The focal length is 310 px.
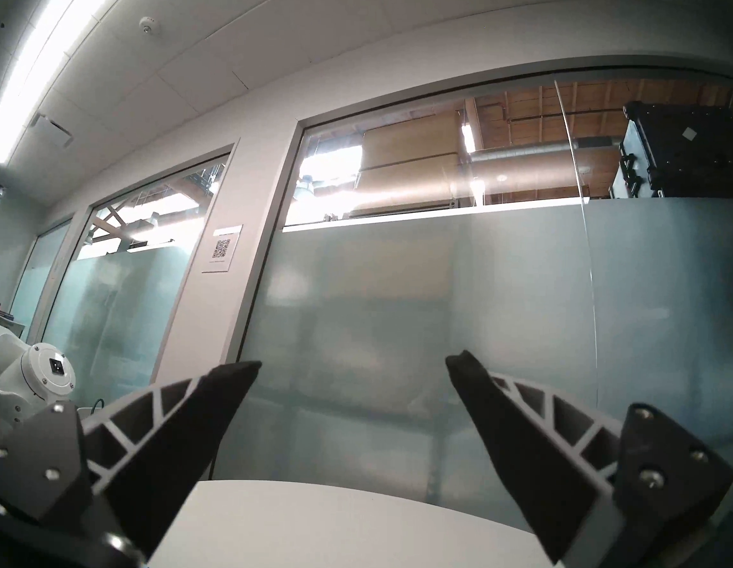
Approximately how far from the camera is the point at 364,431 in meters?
1.05

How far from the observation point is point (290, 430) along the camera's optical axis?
45.79 inches

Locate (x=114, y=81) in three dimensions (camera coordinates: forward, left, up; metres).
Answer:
(2.131, 2.153, 1.751)

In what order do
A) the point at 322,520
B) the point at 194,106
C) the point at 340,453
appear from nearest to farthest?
1. the point at 322,520
2. the point at 340,453
3. the point at 194,106

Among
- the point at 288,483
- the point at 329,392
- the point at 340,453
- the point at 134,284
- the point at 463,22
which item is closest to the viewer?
the point at 288,483

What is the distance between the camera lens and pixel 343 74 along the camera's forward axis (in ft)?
5.79

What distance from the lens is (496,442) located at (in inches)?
3.24

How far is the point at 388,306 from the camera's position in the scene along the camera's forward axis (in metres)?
1.19

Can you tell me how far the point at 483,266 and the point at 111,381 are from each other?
230.6 centimetres

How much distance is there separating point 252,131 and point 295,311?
1360 mm

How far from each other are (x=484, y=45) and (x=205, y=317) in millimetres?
1913

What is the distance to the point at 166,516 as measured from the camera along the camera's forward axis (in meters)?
0.06

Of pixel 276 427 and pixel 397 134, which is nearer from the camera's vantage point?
pixel 276 427

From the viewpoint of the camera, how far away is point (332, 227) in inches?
57.45

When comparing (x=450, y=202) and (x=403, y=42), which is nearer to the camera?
(x=450, y=202)

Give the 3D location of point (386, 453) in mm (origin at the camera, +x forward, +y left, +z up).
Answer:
(995, -71, -560)

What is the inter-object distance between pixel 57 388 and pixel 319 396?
3.102 ft

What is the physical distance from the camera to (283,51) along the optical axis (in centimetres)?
189.4

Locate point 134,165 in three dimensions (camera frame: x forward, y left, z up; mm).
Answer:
(2844, 2390, 1234)

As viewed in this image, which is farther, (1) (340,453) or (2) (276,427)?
(2) (276,427)

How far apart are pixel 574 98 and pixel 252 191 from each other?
1654 millimetres

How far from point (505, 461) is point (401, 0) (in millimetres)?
2156

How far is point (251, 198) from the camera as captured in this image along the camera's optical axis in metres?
1.68
